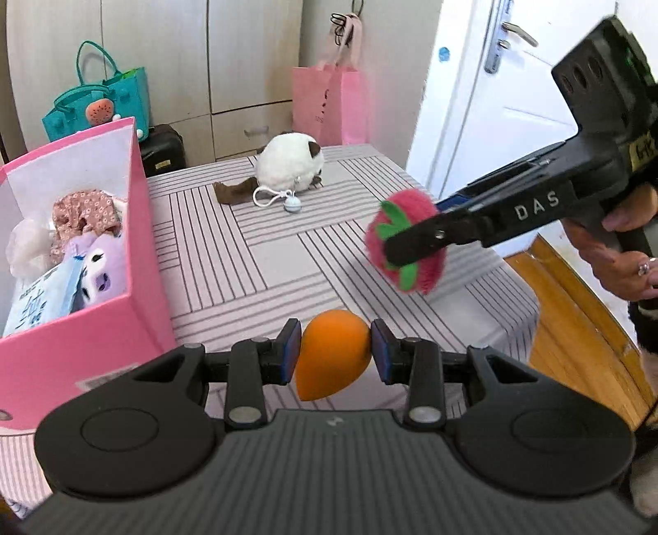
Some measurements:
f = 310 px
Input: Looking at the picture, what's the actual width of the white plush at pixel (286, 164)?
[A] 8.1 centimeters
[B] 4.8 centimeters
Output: [A] 8.1 centimeters
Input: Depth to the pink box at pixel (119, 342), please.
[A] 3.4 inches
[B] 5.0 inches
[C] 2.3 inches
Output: [B] 5.0 inches
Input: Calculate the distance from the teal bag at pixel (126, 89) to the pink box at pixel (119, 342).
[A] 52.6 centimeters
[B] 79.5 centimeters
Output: [B] 79.5 centimeters
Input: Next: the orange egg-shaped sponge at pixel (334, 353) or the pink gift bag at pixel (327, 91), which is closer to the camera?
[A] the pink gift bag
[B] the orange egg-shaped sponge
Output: [B] the orange egg-shaped sponge
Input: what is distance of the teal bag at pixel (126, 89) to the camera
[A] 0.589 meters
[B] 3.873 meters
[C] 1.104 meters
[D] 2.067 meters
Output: [A] 0.589 meters
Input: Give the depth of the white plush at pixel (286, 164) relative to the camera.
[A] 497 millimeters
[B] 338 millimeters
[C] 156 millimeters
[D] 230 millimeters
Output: [B] 338 millimeters
